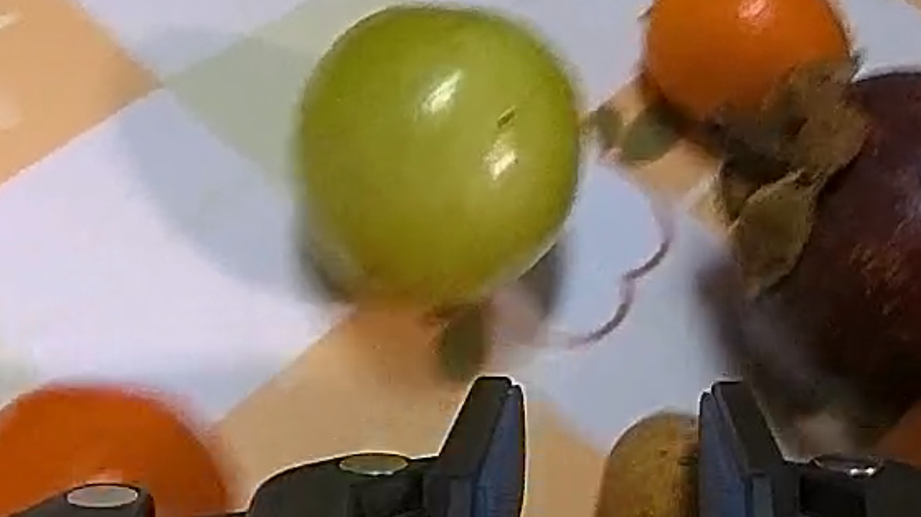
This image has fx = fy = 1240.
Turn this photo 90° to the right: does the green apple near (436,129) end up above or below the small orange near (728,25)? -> above
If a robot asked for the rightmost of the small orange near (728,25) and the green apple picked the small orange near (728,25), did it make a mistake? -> no
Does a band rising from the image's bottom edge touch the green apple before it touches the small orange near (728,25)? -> yes
